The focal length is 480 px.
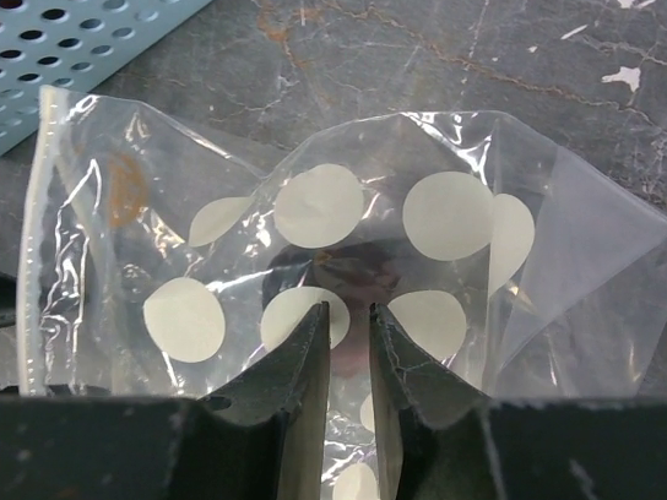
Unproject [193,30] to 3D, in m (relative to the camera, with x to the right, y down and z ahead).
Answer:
(-0.064, -0.100, 0.220)

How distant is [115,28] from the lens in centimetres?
20.2

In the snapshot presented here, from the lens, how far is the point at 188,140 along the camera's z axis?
205 millimetres

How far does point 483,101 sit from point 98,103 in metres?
0.152

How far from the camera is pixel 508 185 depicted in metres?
0.162

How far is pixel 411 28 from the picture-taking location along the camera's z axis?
0.583 feet

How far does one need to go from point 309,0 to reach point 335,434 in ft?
0.578

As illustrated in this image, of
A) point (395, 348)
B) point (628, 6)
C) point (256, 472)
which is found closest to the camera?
point (256, 472)

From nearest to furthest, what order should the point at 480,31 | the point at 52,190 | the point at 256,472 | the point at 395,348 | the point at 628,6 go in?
the point at 256,472, the point at 395,348, the point at 628,6, the point at 480,31, the point at 52,190

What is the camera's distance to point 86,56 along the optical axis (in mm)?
214

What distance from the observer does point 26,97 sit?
0.753 feet

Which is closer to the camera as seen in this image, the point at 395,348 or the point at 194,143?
the point at 395,348

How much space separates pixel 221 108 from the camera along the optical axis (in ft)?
0.720

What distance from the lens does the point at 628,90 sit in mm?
150

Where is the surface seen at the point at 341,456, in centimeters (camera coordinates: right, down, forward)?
(0.3, 8.5, 19.6)

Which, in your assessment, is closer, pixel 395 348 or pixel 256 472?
pixel 256 472

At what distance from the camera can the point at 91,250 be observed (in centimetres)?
20.1

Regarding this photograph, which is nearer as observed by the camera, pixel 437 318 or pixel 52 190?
pixel 437 318

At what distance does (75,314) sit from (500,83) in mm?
191

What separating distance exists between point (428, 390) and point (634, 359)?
0.387ft

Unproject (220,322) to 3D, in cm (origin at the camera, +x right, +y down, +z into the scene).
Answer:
(-3.8, 2.4, 16.1)

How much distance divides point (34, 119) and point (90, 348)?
0.131m

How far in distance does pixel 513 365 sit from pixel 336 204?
0.282 ft
